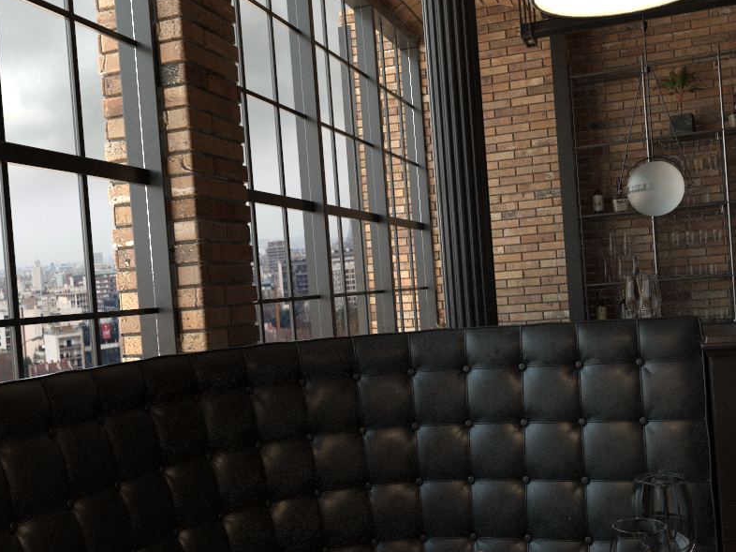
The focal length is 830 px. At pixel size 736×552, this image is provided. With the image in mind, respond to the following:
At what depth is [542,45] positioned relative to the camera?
697cm

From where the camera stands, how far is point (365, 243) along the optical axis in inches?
230

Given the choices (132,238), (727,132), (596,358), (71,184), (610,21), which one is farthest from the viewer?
(727,132)

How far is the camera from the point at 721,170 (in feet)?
22.6

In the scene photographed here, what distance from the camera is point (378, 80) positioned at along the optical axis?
616cm

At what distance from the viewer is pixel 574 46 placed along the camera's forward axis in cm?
727

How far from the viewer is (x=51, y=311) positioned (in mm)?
2779

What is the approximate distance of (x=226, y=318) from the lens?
11.4ft

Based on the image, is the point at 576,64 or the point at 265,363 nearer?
the point at 265,363

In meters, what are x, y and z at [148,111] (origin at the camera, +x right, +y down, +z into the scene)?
(-0.88, -0.66, 3.36)

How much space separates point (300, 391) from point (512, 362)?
678 millimetres

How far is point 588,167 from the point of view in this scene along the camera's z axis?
7.24 m

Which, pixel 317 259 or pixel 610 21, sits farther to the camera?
pixel 610 21

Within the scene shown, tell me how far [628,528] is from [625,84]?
6.55 meters

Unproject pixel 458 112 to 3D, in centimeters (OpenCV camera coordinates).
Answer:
(34, -61, 311)

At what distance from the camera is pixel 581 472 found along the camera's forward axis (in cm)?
249

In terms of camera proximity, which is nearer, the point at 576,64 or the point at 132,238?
the point at 132,238

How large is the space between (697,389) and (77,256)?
209 centimetres

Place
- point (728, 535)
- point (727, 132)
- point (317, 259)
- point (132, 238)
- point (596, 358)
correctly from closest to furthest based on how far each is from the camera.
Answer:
point (728, 535)
point (596, 358)
point (132, 238)
point (317, 259)
point (727, 132)

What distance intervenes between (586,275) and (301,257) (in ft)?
11.0

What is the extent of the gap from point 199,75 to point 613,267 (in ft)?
15.5

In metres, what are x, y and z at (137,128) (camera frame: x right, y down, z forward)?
(-0.92, -0.59, 3.34)

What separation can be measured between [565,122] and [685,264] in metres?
1.57
